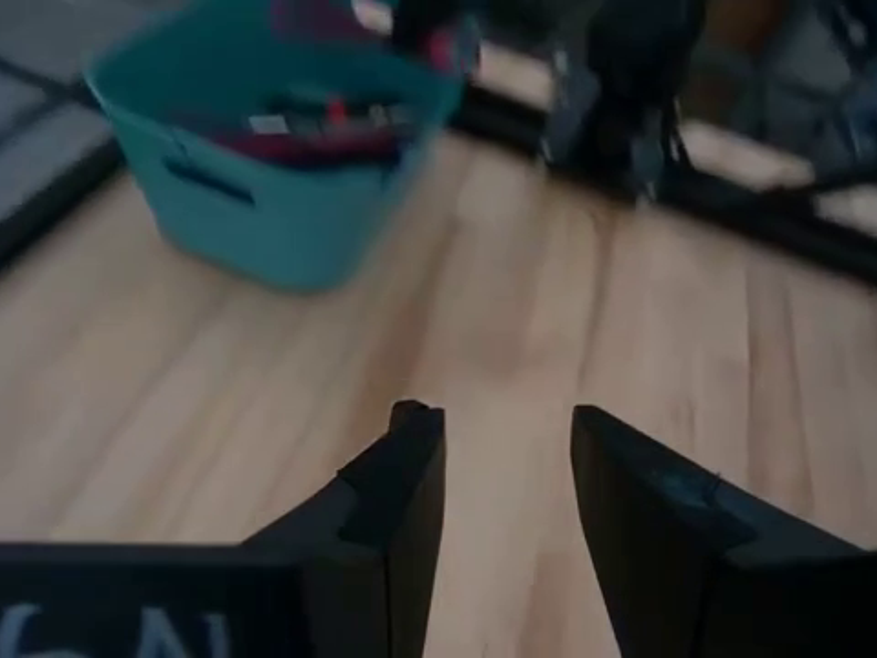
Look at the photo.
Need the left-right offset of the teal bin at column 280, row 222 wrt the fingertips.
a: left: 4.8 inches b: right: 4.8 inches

a

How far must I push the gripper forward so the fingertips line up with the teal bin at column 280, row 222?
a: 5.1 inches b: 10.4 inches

b

